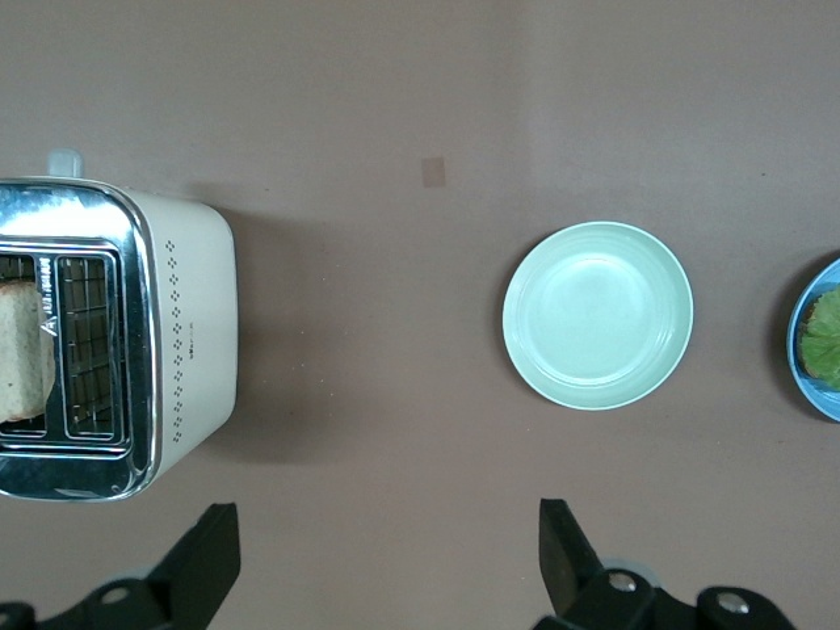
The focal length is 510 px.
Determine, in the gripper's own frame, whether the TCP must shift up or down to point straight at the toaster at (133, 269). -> up
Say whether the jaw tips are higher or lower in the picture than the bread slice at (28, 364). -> lower
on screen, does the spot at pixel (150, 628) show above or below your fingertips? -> below
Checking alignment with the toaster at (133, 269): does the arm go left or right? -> left
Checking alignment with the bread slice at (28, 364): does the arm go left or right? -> left
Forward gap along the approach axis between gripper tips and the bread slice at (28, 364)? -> 0.218m
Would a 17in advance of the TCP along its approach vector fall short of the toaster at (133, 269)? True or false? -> false
